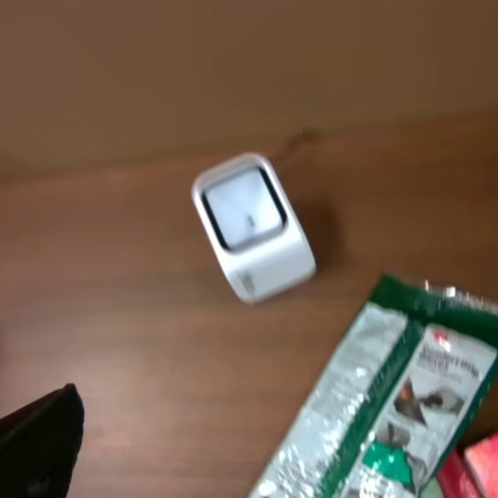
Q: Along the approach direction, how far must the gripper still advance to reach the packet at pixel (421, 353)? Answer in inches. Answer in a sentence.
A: Only counting the approach direction, the packet at pixel (421, 353) is forward of the fingertip plane by 9.6 inches.
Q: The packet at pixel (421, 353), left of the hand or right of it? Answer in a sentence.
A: To grasp the packet at pixel (421, 353), the jaws have to slide right.
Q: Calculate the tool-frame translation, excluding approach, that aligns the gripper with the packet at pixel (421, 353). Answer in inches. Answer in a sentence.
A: In the gripper frame, pointing the fingers straight at the packet at pixel (421, 353) calls for a shift of 4.1 inches to the right and 6.8 inches down.
